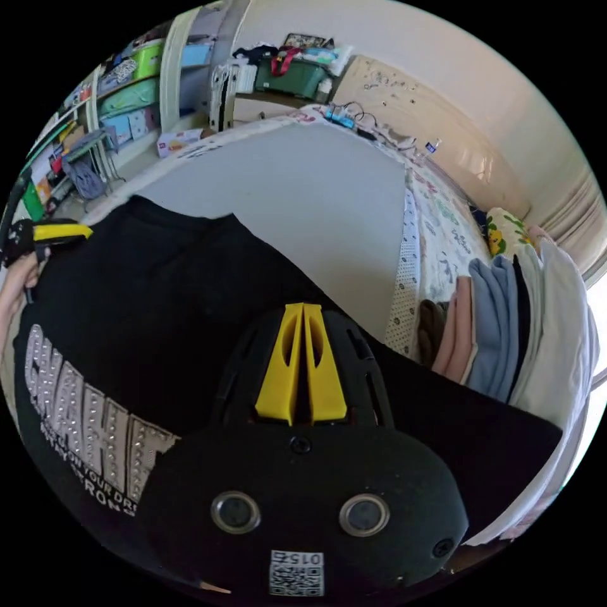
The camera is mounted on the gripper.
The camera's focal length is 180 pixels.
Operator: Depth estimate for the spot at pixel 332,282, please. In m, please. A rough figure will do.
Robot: Close to 0.28 metres.
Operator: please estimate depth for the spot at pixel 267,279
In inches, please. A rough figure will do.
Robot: It's roughly 9 inches from the lens.
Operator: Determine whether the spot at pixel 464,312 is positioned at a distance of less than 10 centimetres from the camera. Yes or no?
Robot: no
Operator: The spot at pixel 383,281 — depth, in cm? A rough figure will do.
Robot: 32 centimetres or so.
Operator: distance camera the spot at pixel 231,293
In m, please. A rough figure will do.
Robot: 0.22 metres or so.
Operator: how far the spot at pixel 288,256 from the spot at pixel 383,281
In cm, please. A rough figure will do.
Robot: Around 18 centimetres.
